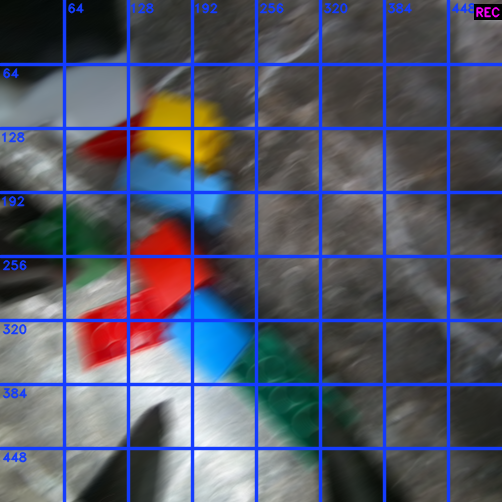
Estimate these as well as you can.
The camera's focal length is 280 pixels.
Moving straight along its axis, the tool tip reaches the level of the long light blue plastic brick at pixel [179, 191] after 98mm.
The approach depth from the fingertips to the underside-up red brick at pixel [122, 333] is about 71mm.
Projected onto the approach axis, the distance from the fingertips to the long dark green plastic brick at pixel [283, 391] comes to 45mm.
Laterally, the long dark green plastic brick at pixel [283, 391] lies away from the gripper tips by 25mm to the right.
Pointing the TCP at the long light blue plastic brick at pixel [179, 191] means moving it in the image up.
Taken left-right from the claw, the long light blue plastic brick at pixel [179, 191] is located 35mm to the left.
